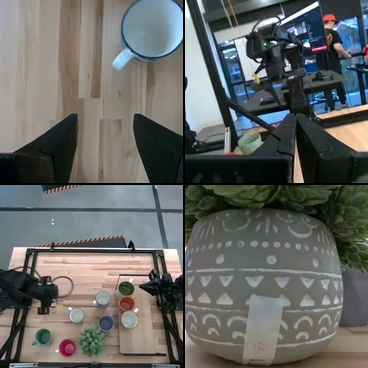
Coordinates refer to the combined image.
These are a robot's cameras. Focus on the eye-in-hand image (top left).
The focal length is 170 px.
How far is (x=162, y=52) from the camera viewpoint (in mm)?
216

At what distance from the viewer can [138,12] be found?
219 mm

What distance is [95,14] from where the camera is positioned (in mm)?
328

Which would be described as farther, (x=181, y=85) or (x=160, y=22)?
(x=181, y=85)

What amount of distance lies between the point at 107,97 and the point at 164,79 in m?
0.116

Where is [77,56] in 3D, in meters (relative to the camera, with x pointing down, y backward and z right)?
(-0.070, -0.332, -0.028)

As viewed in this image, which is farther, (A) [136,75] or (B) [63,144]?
(A) [136,75]

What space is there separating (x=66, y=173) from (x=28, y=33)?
33.0 centimetres

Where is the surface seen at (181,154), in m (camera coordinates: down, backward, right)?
(0.023, -0.059, 0.033)

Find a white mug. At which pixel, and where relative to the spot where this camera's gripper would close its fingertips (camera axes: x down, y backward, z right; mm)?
[152,28], offset (-106, -113, 72)

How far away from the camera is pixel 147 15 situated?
0.726 ft

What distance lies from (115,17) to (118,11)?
0.042ft

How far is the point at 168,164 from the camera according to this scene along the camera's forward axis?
0.067 metres

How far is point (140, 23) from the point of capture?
221 millimetres

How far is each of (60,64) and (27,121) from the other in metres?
0.136

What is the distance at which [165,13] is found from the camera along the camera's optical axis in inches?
8.67

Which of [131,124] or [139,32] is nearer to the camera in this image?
[139,32]

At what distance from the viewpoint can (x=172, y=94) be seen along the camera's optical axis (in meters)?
0.314
